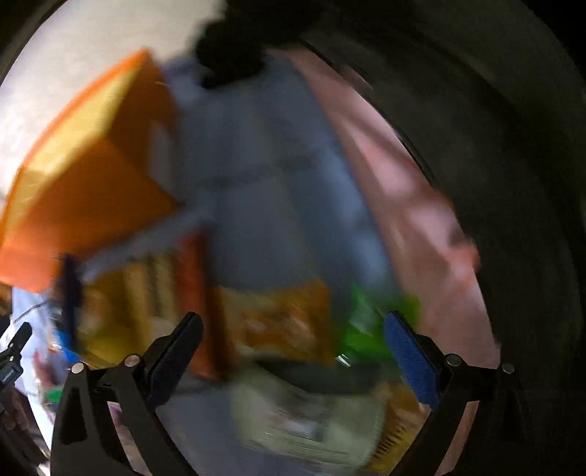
Question: Judging from the image, how far is the point at <311, 171> from the pink cloth at <414, 219>?
Answer: 117 millimetres

Question: Judging from the image, how far is the point at <143, 192> from the point at <476, 320>?
Answer: 356 millimetres

Question: Judging from the image, how far is the point at <237, 416> from the point at <300, 266>?
Answer: 153 millimetres

Question: Judging from the image, how far is the point at <230, 174> from the point at <112, 195>?
Answer: 128 millimetres

